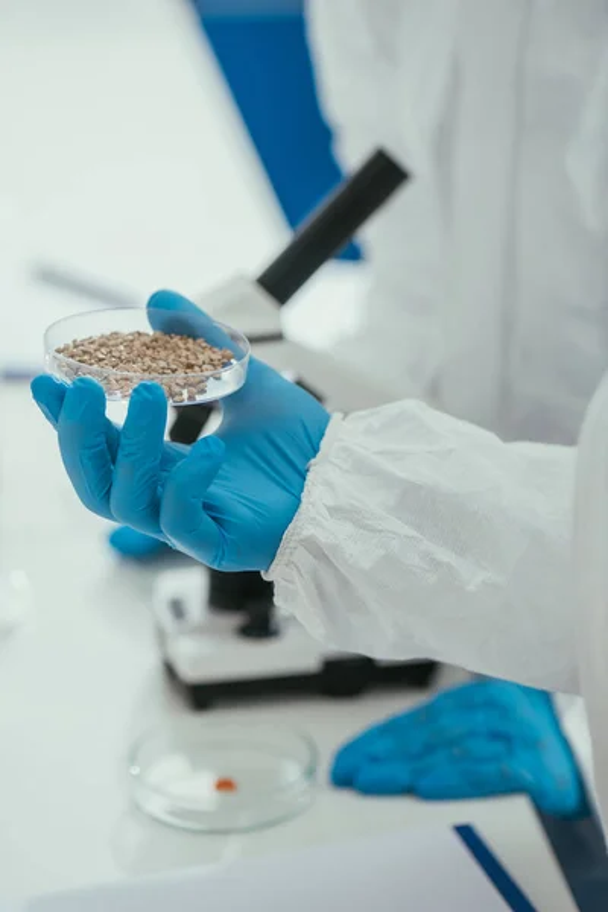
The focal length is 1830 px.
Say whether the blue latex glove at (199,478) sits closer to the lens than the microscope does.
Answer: Yes
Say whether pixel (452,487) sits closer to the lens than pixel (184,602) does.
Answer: Yes
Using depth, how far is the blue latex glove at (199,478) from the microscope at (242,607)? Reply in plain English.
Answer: Measured in 3D, the distance from the blue latex glove at (199,478) to the microscope at (242,607) is 29.2 cm.
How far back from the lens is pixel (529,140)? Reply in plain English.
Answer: The distance between the lens and pixel (529,140) is 122.8 cm.
